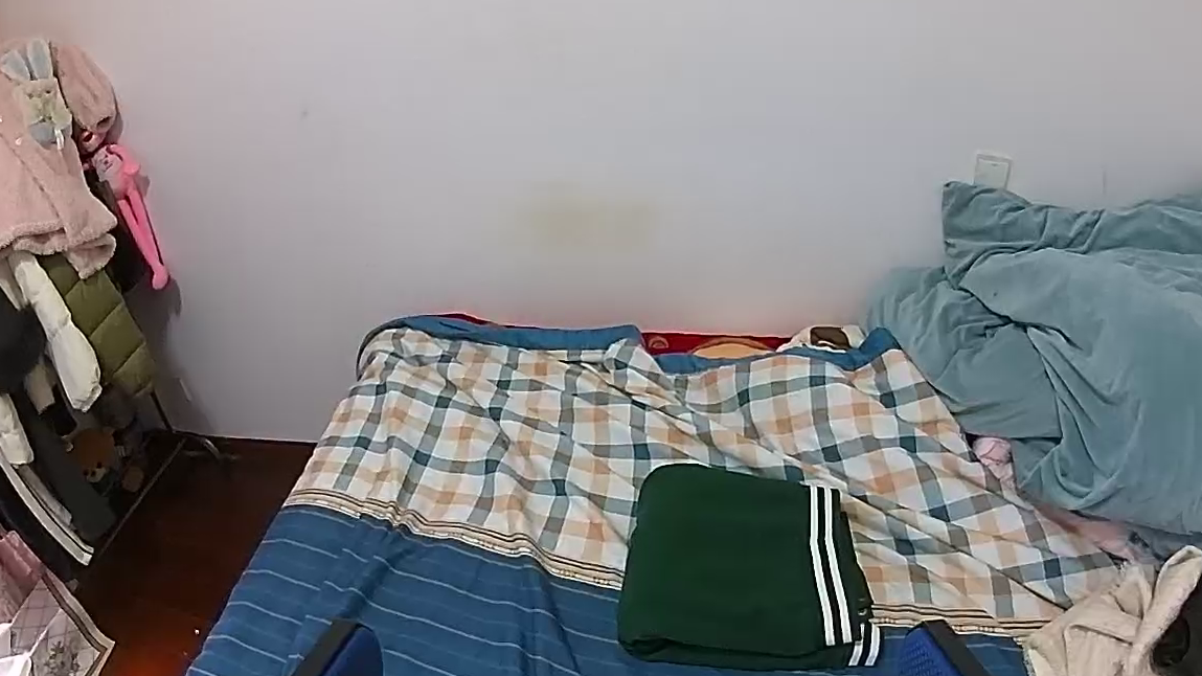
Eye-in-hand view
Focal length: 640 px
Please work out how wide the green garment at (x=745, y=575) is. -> 0.299 m
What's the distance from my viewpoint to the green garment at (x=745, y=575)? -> 0.763 m
